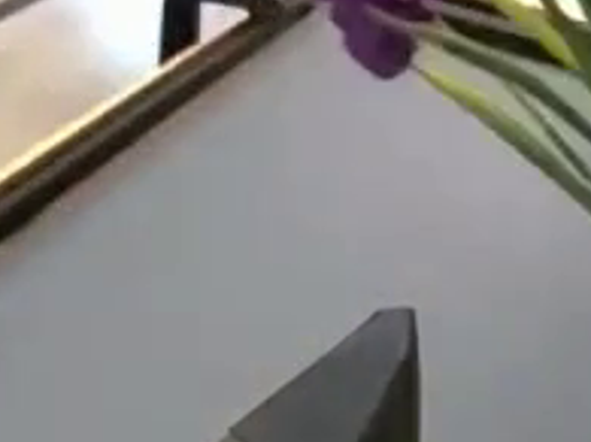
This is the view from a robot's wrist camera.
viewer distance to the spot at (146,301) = 0.533m
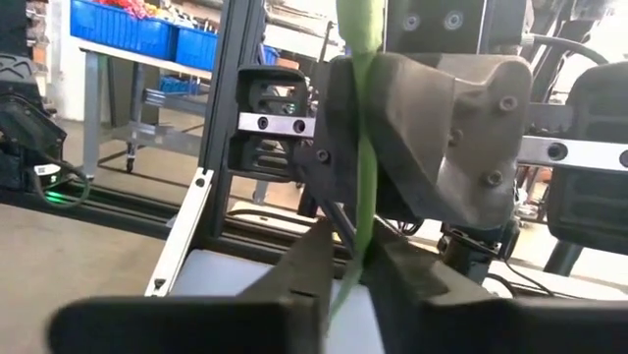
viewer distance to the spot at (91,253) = 1.675m
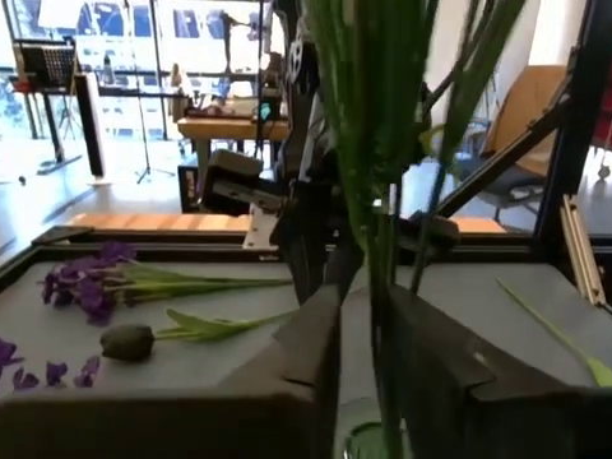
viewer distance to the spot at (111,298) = 0.467m
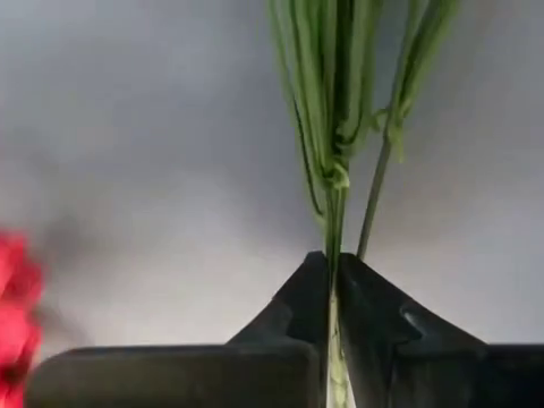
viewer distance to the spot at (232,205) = 0.111m
